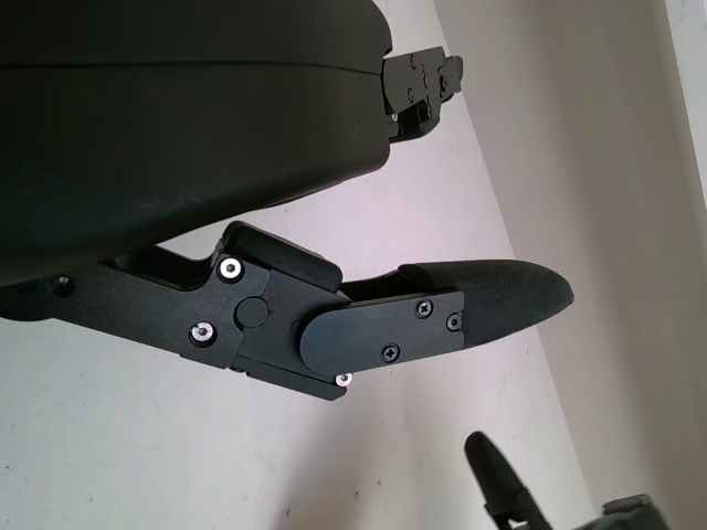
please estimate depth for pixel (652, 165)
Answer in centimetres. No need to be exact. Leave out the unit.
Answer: 45
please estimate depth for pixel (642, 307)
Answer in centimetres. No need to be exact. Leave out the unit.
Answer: 51
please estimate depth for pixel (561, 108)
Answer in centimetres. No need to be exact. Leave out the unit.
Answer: 47
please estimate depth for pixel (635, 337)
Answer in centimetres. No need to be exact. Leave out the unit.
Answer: 53
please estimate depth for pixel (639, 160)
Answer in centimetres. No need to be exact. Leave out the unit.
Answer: 45
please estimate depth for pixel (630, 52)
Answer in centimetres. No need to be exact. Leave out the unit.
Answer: 42
